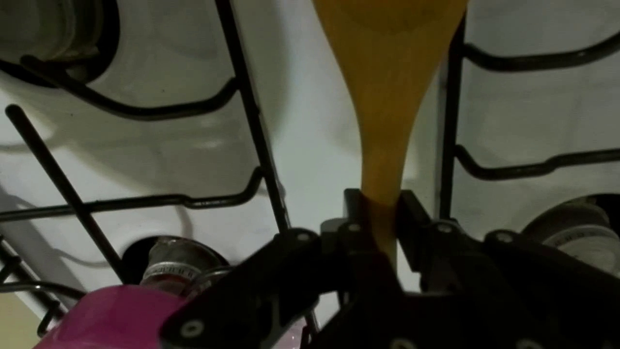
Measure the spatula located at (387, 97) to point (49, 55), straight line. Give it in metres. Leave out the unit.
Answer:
0.185
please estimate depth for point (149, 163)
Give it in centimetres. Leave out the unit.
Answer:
25.0
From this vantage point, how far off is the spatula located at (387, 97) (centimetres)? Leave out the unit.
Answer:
13.3
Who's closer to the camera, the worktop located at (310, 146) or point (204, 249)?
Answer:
worktop located at (310, 146)
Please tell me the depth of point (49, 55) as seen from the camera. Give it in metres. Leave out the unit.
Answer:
0.193
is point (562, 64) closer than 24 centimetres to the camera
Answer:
Yes.
